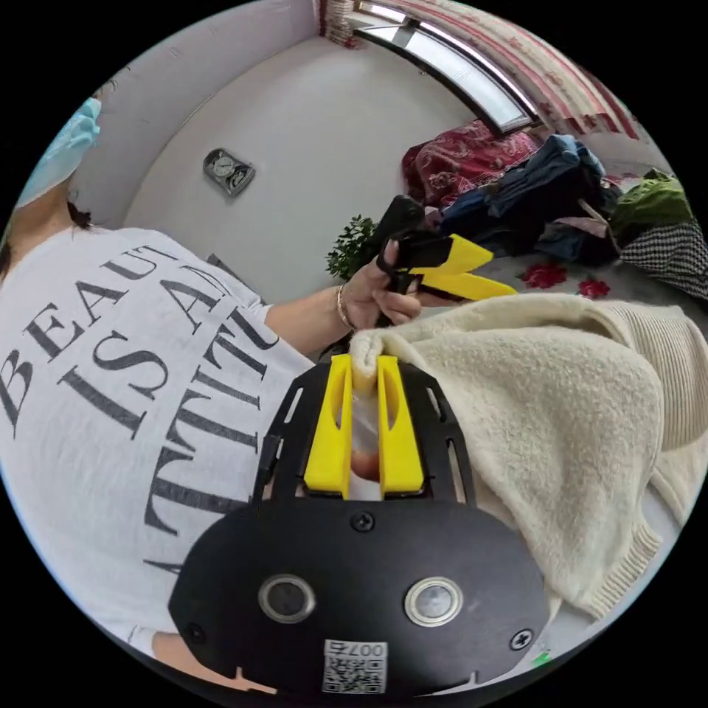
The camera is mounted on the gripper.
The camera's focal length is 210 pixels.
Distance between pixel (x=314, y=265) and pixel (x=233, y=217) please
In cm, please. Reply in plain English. roughly 83.7 cm
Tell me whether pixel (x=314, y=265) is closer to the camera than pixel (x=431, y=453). No.
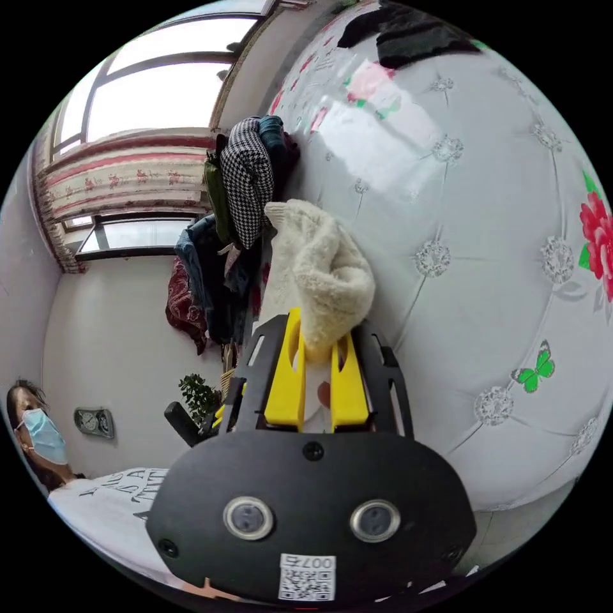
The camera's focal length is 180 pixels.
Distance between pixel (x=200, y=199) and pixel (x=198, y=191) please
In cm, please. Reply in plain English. roughly 8.2 cm
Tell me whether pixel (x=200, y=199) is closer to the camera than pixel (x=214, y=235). No.
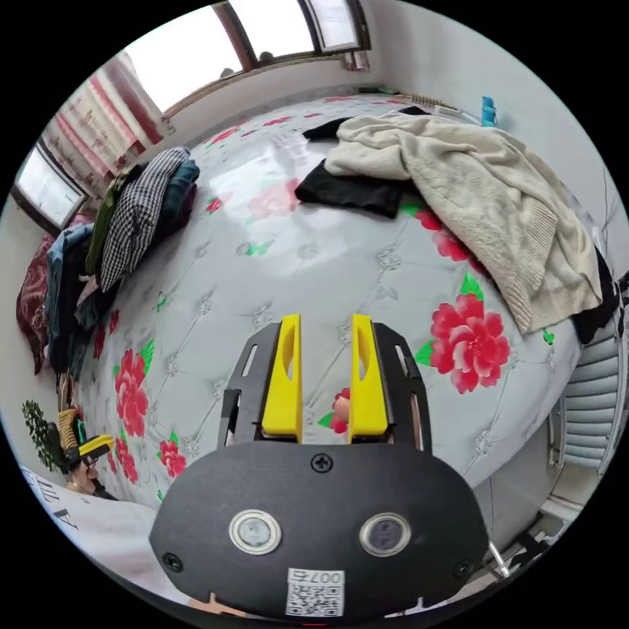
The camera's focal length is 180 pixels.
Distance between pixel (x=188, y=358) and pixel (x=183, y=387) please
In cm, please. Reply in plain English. roughly 5.0 cm
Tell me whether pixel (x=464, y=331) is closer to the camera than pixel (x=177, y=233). Yes.
